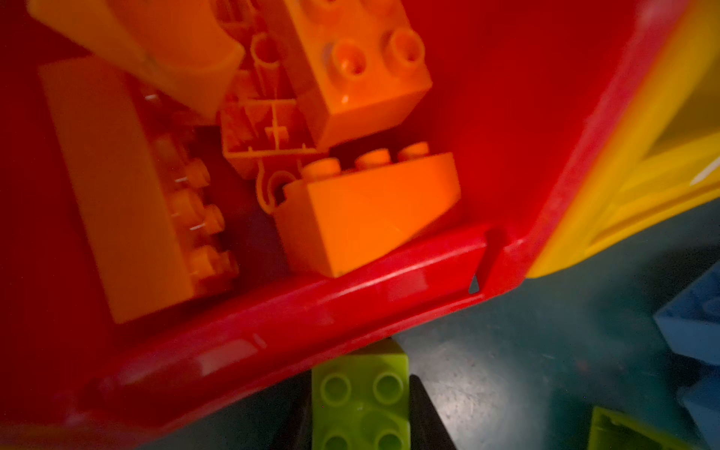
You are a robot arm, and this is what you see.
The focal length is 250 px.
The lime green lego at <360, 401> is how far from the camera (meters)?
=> Depth: 0.080 meters.
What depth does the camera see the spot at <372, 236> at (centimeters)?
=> Somewhere near 5.8 centimeters.
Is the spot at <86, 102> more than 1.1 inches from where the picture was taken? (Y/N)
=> Y
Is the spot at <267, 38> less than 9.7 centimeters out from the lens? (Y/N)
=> Y
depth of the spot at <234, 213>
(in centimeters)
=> About 9.7 centimeters from the camera.
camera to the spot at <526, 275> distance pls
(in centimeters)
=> Maybe 7.4 centimeters.
